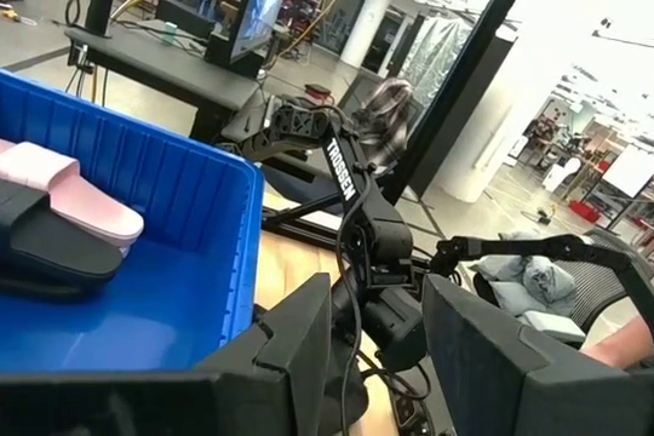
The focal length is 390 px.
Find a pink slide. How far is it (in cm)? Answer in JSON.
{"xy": [26, 164], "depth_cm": 50.9}
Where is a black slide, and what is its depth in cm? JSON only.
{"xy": [26, 254], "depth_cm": 45.5}
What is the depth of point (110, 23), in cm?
101.5
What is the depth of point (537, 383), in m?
0.055
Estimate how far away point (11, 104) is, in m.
0.558
